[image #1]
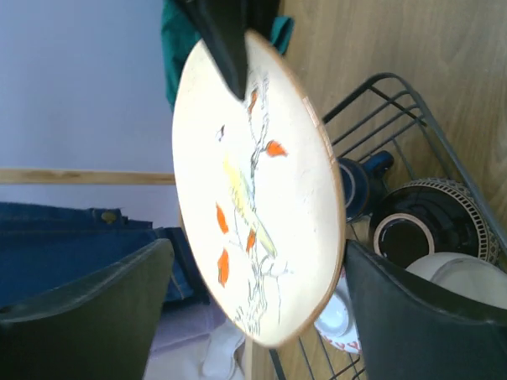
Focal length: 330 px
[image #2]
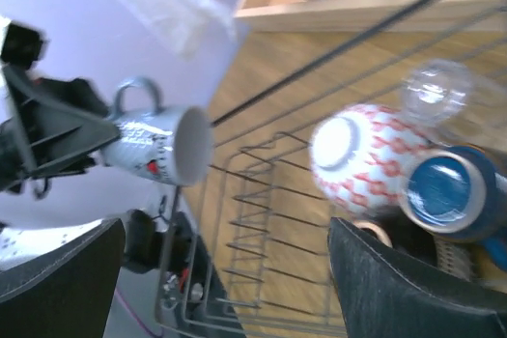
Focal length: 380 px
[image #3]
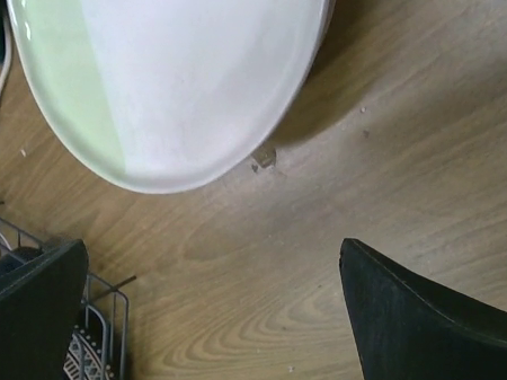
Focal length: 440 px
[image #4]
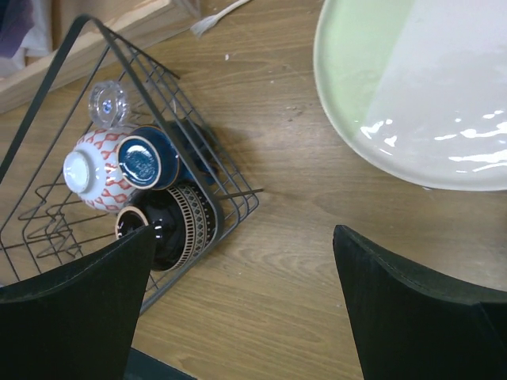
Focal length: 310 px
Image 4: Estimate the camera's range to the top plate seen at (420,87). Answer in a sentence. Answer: Relative to the camera, the top plate seen at (420,87) sits at a depth of 21.5 centimeters.
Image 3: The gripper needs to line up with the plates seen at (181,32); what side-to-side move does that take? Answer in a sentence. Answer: The left/right displacement of the plates seen at (181,32) relative to the tool tip is 1.6 centimeters to the left.
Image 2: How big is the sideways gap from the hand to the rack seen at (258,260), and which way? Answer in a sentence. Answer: Seen from the wrist camera, the rack seen at (258,260) is offset from the fingertips by 3.2 centimeters to the right.
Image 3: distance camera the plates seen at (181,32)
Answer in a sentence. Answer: The depth of the plates seen at (181,32) is 21.1 centimeters.
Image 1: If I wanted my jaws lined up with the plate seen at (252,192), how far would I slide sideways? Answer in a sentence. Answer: To be in line with the plate seen at (252,192), the fingertips should slide 0.6 centimeters to the left.
